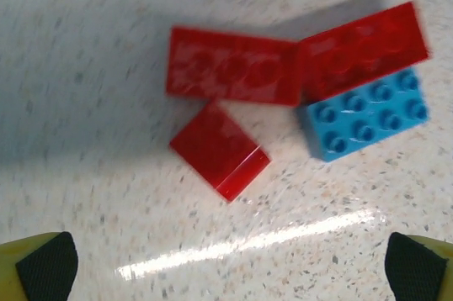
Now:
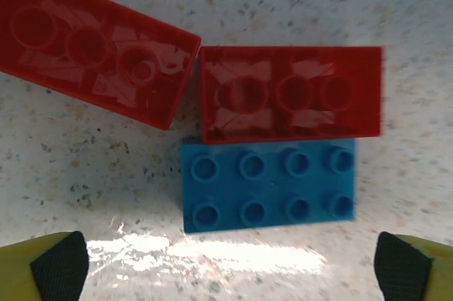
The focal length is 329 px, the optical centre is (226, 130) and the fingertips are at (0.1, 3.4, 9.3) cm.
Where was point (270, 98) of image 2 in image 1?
[352, 58]
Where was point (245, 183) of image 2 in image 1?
[355, 116]
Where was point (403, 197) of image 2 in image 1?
out of view
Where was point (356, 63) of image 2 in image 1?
[399, 17]
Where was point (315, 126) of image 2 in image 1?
[385, 66]
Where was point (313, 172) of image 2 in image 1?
[396, 95]
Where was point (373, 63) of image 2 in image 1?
[410, 13]
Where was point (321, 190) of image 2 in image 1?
[404, 106]
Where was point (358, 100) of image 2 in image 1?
[407, 40]
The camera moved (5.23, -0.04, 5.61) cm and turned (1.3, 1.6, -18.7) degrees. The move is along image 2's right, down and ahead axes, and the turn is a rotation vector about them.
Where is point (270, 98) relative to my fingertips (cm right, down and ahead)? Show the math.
Match in image 1: (352, 58)
Lens distortion: small
Corrected for the turn = (352, 58) rotated by (-1.3, -1.6, 18.7) degrees = (356, 108)
Disparity in x = 356 - 270 = 86 px
Pixels from centre = 356 - 226 = 130 px
Depth = (focal length * move right - pixels from centre * move ahead) / disparity = (329 * 5.23 - 130 * 5.61) / 86 = (1720.67 - 729.3) / 86 = 991.37 / 86 = 11.5 cm
Right of the camera = (x - centre x) * depth / focal length = (270 - 226) * 11.5 / 329 = 1.5 cm
Down from the camera = (y - centre y) * depth / focal length = (98 - 130) * 11.5 / 329 = -1.1 cm
From the fingertips = (right, down, depth) - fingertips = (1.5, -1.1, 11.5) - (0.1, 3.4, 9.3) = (1.4, -4.5, 2.2) cm
Between the fingers? no
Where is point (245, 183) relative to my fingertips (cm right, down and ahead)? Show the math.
Match in image 1: (355, 116)
Lens distortion: small
Corrected for the turn = (355, 116) rotated by (-1.3, -1.6, 18.7) degrees = (341, 164)
Disparity in x = 341 - 245 = 96 px
Pixels from centre = 341 - 226 = 115 px
Depth = (focal length * move right - pixels from centre * move ahead) / disparity = (329 * 5.23 - 115 * 5.61) / 96 = (1720.67 - 645.15) / 96 = 1075.52 / 96 = 11.2 cm
Right of the camera = (x - centre x) * depth / focal length = (245 - 226) * 11.2 / 329 = 0.6 cm
Down from the camera = (y - centre y) * depth / focal length = (183 - 130) * 11.2 / 329 = 1.8 cm
From the fingertips = (right, down, depth) - fingertips = (0.6, 1.8, 11.2) - (0.1, 3.4, 9.3) = (0.5, -1.6, 1.9) cm
Between the fingers? no
